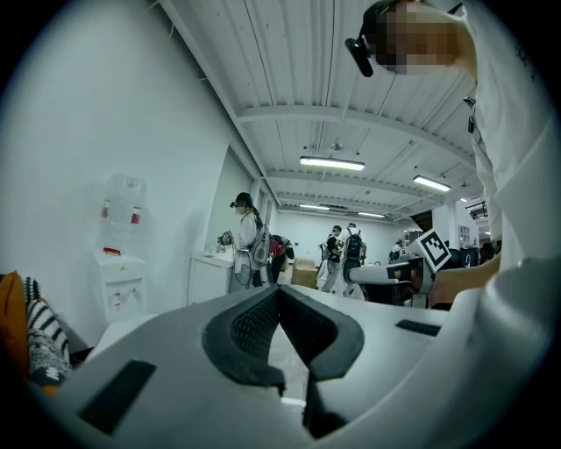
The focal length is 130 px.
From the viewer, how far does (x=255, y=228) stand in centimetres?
144.0

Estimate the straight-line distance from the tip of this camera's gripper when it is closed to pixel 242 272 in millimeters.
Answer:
1453

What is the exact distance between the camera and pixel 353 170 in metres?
2.845

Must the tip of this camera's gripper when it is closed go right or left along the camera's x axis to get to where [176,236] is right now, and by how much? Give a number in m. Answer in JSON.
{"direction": "left", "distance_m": 1.069}

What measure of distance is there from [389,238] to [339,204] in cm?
250.1

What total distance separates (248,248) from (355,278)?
4.361 feet

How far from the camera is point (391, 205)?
3.926m

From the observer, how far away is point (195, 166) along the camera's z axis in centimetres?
131.2

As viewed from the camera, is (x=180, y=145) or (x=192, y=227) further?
(x=192, y=227)

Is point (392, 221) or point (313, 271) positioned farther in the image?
point (392, 221)

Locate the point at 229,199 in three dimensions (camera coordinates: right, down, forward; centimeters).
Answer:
(-95.0, -40.8, 245.6)

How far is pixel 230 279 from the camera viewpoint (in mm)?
1417

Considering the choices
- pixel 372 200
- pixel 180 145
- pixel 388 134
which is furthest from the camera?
pixel 372 200

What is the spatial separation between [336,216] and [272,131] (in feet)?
11.690

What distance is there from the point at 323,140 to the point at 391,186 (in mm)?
2515

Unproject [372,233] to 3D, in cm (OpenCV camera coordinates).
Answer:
(351.6, 49.2, 426.6)

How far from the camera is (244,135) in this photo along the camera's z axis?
198.1 cm

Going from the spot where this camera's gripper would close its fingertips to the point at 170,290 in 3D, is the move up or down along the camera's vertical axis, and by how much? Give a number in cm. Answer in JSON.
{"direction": "down", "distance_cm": 69.6}

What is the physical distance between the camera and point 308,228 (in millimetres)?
4577

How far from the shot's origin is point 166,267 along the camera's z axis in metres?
1.048

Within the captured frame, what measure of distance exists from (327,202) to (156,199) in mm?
4344

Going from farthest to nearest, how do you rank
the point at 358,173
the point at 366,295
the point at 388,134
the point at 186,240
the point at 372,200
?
the point at 372,200, the point at 358,173, the point at 388,134, the point at 186,240, the point at 366,295

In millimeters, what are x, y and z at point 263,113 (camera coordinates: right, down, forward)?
(-205, -1490, 1533)

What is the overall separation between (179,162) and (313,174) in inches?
120.40

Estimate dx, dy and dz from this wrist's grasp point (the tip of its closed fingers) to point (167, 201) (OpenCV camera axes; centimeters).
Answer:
(-105.3, -23.6, 92.0)

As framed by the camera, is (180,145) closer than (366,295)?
No

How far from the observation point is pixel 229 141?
1.863 metres
